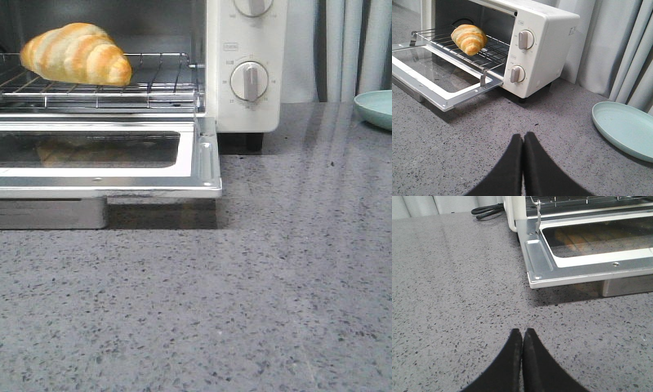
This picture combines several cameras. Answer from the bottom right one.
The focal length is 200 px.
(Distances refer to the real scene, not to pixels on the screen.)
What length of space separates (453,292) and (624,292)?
19.0 cm

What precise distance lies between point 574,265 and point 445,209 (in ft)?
1.54

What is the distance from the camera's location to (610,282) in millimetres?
191

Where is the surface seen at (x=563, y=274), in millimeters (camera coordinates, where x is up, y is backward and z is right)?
(10, -185, 38)

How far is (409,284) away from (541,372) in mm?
251

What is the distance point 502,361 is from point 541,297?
14.3 cm

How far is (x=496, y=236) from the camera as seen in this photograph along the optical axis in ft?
1.24

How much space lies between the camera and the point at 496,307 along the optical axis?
0.692ft

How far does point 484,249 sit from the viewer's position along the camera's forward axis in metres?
0.34

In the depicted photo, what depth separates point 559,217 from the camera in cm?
30.6

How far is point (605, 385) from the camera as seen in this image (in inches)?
5.34

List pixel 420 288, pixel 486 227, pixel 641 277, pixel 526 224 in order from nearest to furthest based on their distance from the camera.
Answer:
pixel 641 277 → pixel 420 288 → pixel 526 224 → pixel 486 227

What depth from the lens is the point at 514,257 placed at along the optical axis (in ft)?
0.99

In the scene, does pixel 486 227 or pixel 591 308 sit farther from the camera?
pixel 486 227

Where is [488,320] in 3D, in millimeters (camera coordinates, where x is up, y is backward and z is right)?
(-34, -196, -33)

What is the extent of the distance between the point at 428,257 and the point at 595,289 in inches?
10.36

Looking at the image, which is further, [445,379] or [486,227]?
[486,227]

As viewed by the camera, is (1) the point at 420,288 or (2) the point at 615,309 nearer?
(2) the point at 615,309

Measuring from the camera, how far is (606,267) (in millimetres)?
189

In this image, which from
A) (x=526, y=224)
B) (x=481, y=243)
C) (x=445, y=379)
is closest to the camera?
(x=445, y=379)

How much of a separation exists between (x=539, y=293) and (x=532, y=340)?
0.13 metres

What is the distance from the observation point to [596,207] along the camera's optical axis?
0.33 m

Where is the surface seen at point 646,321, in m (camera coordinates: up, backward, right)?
(-0.031, -0.176, 0.107)
